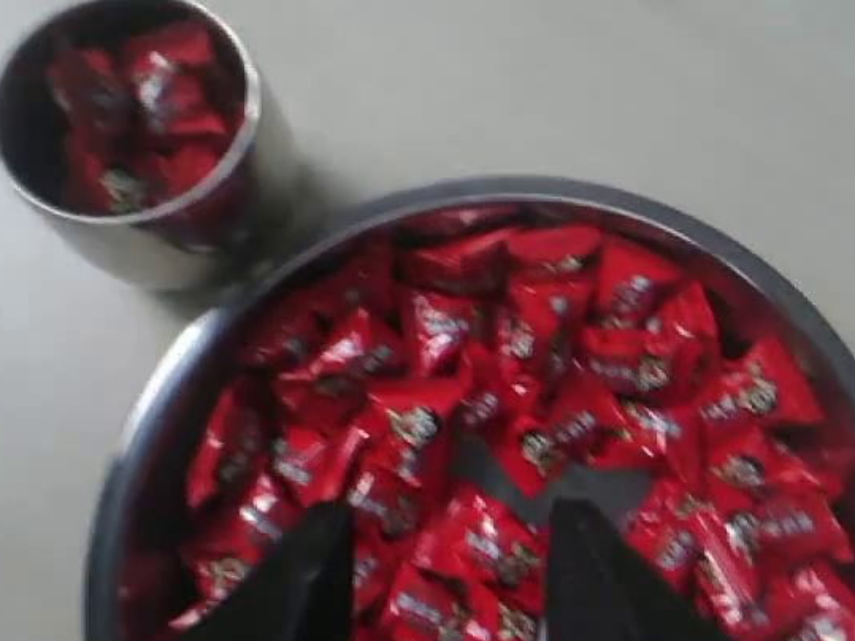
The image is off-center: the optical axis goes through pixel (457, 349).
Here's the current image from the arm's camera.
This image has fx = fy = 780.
how far away is the cup from the gripper's fingertips in x, y and z? use mm and camera axes x right, y down, z forward, measuring from the fingertips.
Answer: [-73, -59, 87]
vector from the fingertips to the red candy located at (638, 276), camera axes (x right, y down, z forward), in mm?
Answer: [58, -54, 129]
